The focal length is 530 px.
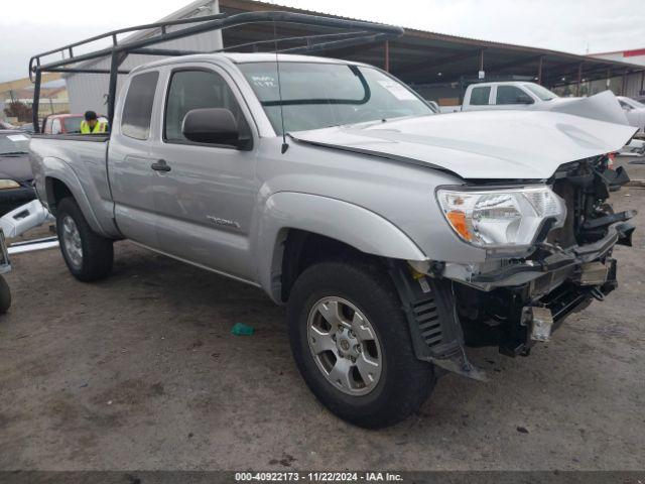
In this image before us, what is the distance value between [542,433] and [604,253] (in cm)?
96

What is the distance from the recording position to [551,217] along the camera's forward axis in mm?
2250

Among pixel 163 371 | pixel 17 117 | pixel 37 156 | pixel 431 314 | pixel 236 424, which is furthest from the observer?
pixel 17 117

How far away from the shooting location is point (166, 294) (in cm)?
486

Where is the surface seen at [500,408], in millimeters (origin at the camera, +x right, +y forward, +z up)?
(974, 2920, -913)

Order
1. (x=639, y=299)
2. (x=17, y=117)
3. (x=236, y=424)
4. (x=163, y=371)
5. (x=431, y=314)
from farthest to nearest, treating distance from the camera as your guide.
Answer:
(x=17, y=117) > (x=639, y=299) > (x=163, y=371) > (x=236, y=424) > (x=431, y=314)

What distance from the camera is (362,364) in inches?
104

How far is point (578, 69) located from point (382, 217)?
33.2 metres

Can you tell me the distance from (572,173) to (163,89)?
2770 millimetres

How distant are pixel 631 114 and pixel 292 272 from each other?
1685 centimetres

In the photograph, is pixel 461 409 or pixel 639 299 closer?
pixel 461 409

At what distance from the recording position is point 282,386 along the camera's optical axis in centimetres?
319

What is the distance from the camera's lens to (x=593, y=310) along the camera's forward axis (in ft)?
13.7

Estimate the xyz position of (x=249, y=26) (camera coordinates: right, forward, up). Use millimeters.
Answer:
(-1769, 12914, 5210)

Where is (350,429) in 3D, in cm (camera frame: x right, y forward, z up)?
(14, 276, -97)

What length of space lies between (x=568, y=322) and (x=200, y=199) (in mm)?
2810

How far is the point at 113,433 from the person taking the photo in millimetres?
2797

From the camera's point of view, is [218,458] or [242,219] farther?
[242,219]

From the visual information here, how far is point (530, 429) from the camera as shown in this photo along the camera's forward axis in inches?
107

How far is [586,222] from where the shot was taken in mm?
2867

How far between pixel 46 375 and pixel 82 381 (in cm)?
29

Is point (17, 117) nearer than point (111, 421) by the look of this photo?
No

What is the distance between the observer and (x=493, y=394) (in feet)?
10.0
